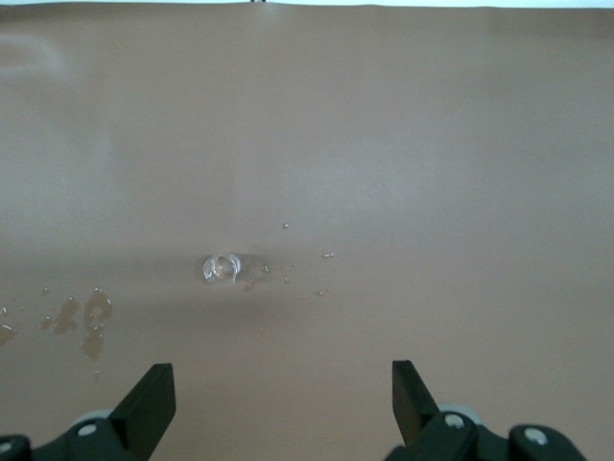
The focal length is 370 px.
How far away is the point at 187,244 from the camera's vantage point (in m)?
0.633

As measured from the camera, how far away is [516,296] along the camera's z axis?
2.171ft

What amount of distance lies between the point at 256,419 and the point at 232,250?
0.303m

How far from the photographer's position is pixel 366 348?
655mm

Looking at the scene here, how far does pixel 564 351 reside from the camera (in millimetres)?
669

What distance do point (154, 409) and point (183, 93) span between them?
0.591 metres

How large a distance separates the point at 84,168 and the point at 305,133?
0.376 metres

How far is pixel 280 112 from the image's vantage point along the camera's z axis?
0.630 meters

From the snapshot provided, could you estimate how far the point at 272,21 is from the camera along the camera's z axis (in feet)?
2.043

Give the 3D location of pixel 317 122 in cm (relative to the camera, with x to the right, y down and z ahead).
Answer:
(1.4, -18.7, 63.4)

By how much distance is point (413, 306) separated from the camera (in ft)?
2.150

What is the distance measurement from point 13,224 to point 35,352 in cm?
22.3

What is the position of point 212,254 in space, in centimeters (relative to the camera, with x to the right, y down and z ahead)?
(-16.5, 3.8, 63.6)

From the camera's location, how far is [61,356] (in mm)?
634
